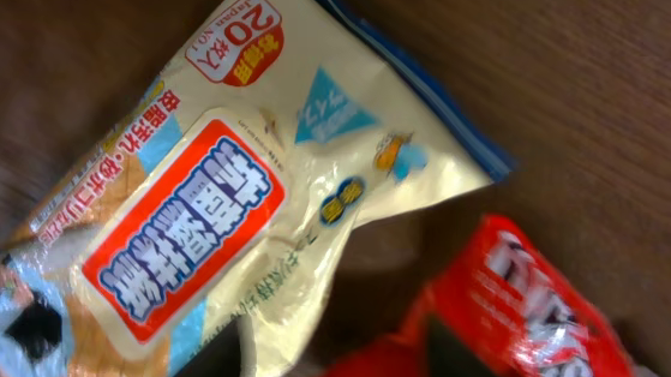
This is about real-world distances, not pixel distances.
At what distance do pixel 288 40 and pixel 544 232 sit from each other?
144mm

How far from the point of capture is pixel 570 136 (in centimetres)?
18.1

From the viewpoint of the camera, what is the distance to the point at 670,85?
17.8 cm

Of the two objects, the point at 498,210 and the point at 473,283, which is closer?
the point at 473,283

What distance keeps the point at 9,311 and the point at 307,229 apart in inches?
5.15

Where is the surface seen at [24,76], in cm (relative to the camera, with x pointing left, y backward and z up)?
(15.3, -19.1, 5.5)

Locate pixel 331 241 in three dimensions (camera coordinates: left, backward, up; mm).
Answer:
(1, -154, -21)

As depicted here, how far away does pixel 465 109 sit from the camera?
0.599 ft

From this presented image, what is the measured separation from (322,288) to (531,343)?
0.08m

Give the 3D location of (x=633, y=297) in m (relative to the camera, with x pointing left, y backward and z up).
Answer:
(-0.142, -0.182, -0.052)

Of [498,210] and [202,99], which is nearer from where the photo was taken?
[202,99]

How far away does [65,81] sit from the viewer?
19.0 centimetres

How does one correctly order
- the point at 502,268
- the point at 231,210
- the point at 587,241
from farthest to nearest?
the point at 587,241, the point at 231,210, the point at 502,268

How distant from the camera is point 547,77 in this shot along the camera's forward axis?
0.592ft

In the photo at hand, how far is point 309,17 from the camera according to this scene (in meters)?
0.15

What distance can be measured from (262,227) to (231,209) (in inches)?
0.57

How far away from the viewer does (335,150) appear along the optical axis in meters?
0.15

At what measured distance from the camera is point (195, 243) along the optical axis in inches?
6.29

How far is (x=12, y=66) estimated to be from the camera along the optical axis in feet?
0.63

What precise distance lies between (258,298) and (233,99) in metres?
0.08

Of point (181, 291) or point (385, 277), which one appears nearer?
point (181, 291)

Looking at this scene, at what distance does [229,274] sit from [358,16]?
0.427 ft

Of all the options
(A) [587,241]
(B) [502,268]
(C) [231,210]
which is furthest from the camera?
(A) [587,241]
